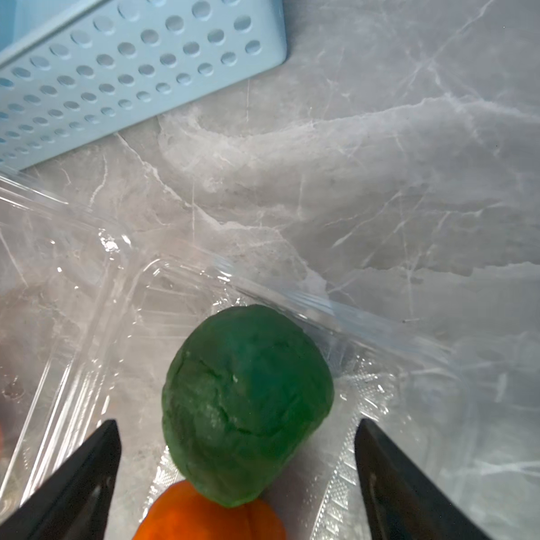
how do i move the hand so it points straight at the green fruit seen at [247, 392], left/right and up/down
In m, please. -> To point right at the green fruit seen at [247, 392], I need to shift 0.00 metres to the right and 0.01 metres up.
